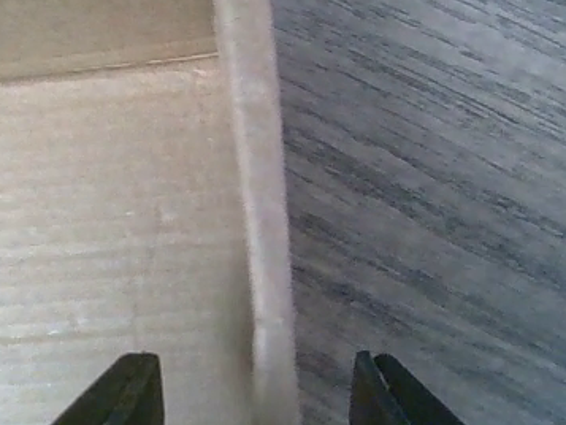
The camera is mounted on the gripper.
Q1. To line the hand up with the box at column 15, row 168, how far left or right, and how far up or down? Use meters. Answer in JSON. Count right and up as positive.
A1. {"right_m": -0.051, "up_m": 0.016}

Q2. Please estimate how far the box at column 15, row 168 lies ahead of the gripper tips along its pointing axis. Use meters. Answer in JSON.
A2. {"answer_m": 0.047}

